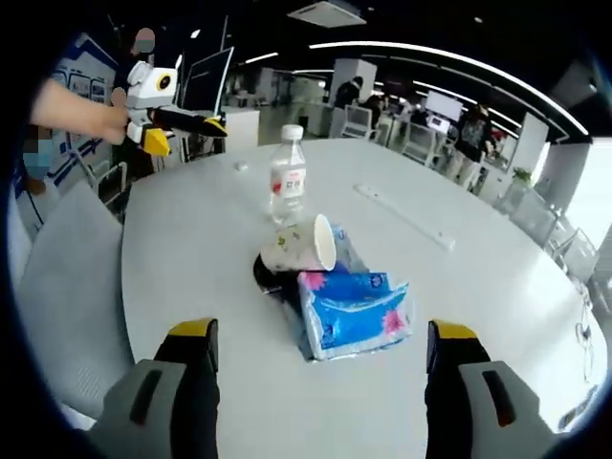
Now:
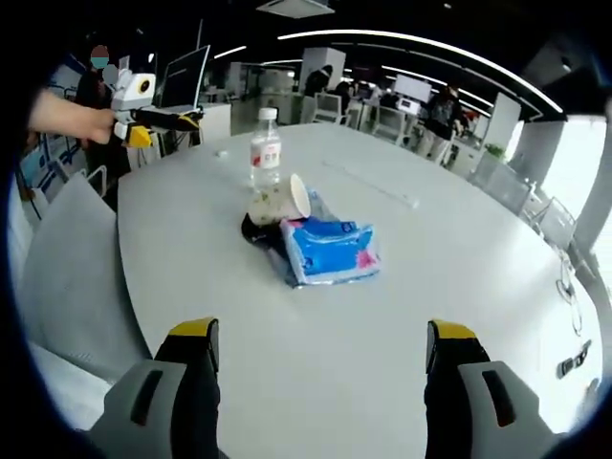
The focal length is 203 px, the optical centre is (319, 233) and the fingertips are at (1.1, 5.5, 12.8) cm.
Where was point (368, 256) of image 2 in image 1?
[397, 318]
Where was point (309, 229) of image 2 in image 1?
[331, 293]
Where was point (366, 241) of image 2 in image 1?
[397, 302]
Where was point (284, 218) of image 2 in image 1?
[303, 271]
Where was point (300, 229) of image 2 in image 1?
[321, 295]
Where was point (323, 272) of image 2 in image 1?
[345, 343]
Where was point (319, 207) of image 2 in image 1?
[346, 252]
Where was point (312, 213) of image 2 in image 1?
[337, 260]
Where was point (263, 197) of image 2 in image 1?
[280, 241]
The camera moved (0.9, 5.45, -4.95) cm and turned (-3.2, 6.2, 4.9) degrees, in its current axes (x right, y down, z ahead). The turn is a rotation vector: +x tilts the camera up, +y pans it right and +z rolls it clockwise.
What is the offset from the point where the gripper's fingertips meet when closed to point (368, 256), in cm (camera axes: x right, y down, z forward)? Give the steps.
Same point in image 1: (397, 318)
Lens distortion: too large to triangulate
Depth by eye ≈ 29.7 cm
Right of the camera ≈ 7.4 cm
Down from the camera ≈ 3.4 cm
Offset = (right, down, depth) − fingertips = (7.4, 3.4, 29.7) − (1.1, 5.5, 12.8) = (6.3, -2.1, 16.9) cm
Is that point where the fingertips would close? no
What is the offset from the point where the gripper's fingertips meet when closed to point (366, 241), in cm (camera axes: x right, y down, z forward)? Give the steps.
Same point in image 1: (397, 302)
Lens distortion: too large to triangulate
Depth by eye ≈ 29.6 cm
Right of the camera ≈ 7.1 cm
Down from the camera ≈ 1.1 cm
Offset = (right, down, depth) − fingertips = (7.1, 1.1, 29.6) − (1.1, 5.5, 12.8) = (6.0, -4.4, 16.8) cm
Is that point where the fingertips would close? no
